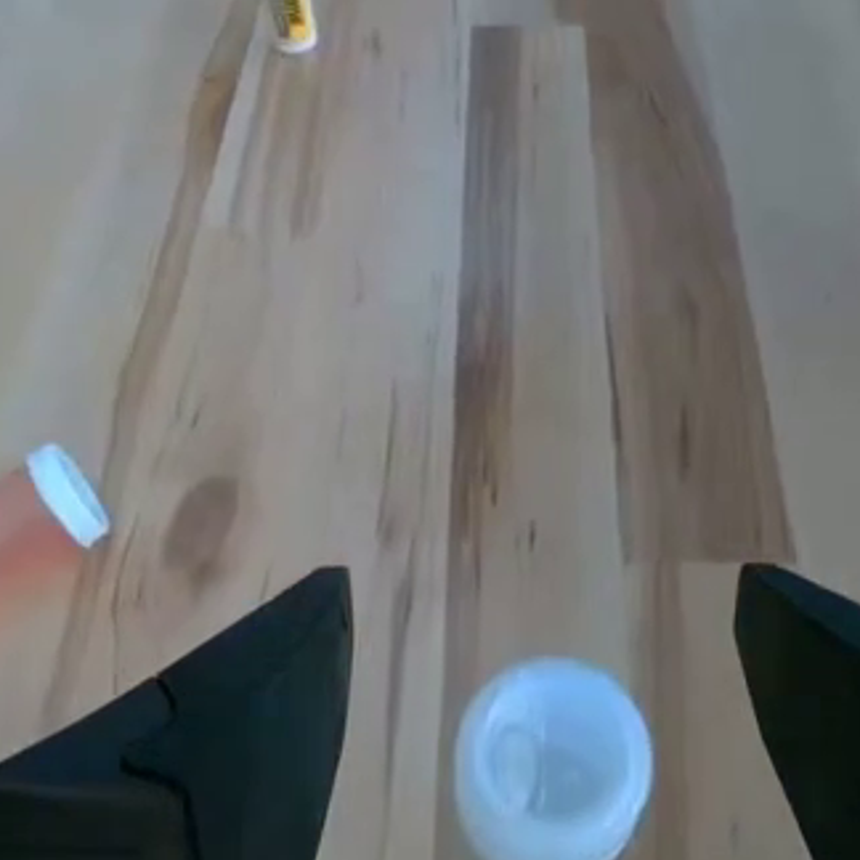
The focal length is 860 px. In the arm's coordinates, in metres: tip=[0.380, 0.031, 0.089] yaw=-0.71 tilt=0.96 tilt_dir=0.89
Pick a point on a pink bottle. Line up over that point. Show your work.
Pink bottle: pixel (25, 526)
Spot straight below the gripper: (552, 699)
Offset right in the image ≈ -0.124 m
Offset up in the image ≈ 0.057 m
Image right, in the arm's axes = (cos(yaw), sin(yaw)) = (cos(-0.71), sin(-0.71)) = (0.758, -0.652)
Image up, in the arm's axes = (-sin(yaw), cos(yaw)) = (0.652, 0.758)
Move = offset right × image right + offset up × image up = -0.124 × (0.758, -0.652) + 0.057 × (0.652, 0.758) = (-0.057, 0.124) m
Target = tip + move = (0.380, 0.031) + (-0.057, 0.124) = (0.323, 0.155) m
Length of the move = √((-0.057)² + 0.124²) = 0.136 m
Lined up before moving (within 0.02 m)? 0.136 ≥ 0.02, so no
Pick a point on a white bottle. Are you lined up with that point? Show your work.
White bottle: pixel (550, 747)
Spot straight below the gripper: (552, 699)
Offset right in the image ≈ 0.000 m
Offset up in the image ≈ -0.008 m
Image right, in the arm's axes = (cos(yaw), sin(yaw)) = (cos(-0.71), sin(-0.71)) = (0.758, -0.652)
Image up, in the arm's axes = (-sin(yaw), cos(yaw)) = (0.652, 0.758)
Move = offset right × image right + offset up × image up = 0.000 × (0.758, -0.652) + (-0.008) × (0.652, 0.758) = (-0.005, -0.006) m
Target = tip + move = (0.380, 0.031) + (-0.005, -0.006) = (0.375, 0.025) m
Length of the move = √((-0.005)² + (-0.006)²) = 0.008 m
Lined up (within 0.02 m)? 0.008 < 0.02, so yes
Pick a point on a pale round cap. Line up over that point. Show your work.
Pale round cap: pixel (62, 481)
Spot straight below the gripper: (552, 699)
Offset right in the image ≈ -0.114 m
Offset up in the image ≈ 0.065 m
Image right, in the arm's axes = (cos(yaw), sin(yaw)) = (cos(-0.71), sin(-0.71)) = (0.758, -0.652)
Image up, in the arm's axes = (-sin(yaw), cos(yaw)) = (0.652, 0.758)
Move = offset right × image right + offset up × image up = -0.114 × (0.758, -0.652) + 0.065 × (0.652, 0.758) = (-0.044, 0.124) m
Target = tip + move = (0.380, 0.031) + (-0.044, 0.124) = (0.336, 0.155) m
Length of the move = √((-0.044)² + 0.124²) = 0.132 m
Lined up before moving (within 0.02 m)? 0.132 ≥ 0.02, so no
